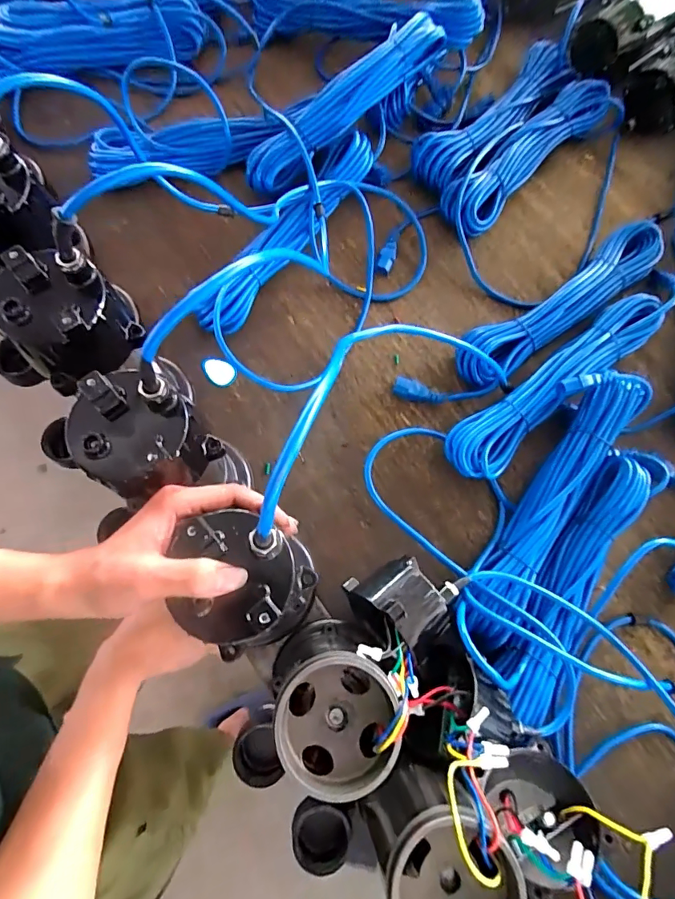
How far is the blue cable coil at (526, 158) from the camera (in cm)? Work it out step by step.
Edges: (451, 224), (604, 82)
Real size ~ 30.8 cm
Apparent size = sqrt((604 - 451)**2 + (224 - 82)**2) = 209 px
Focal length ~ 460 px
Depth = focal length * real size / apparent size = 460 * 30.8 / 209 = 67.8 cm
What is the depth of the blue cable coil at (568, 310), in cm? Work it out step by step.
Edges: (459, 375), (661, 235)
Real size ~ 32.8 cm
Apparent size = sqrt((661 - 459)**2 + (375 - 235)**2) = 246 px
Depth = focal length * real size / apparent size = 460 * 32.8 / 246 = 61.3 cm
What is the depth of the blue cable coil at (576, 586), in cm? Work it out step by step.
Edges: (634, 453), (517, 719)
Real size ~ 32.0 cm
Apparent size = sqrt((634 - 517)**2 + (719 - 453)**2) = 291 px
Depth = focal length * real size / apparent size = 460 * 32.0 / 291 = 50.6 cm
